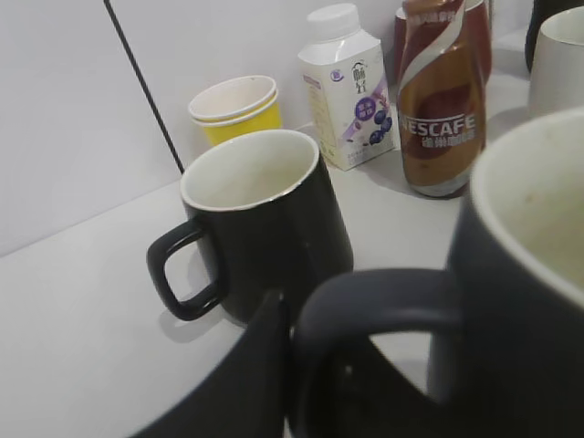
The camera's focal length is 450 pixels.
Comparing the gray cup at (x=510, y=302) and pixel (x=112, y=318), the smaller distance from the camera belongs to the gray cup at (x=510, y=302).
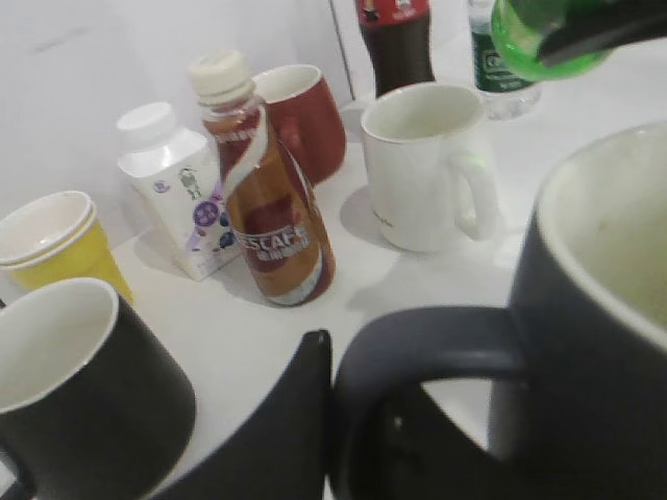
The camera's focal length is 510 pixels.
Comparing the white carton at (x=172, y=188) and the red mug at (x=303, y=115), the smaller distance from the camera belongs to the white carton.
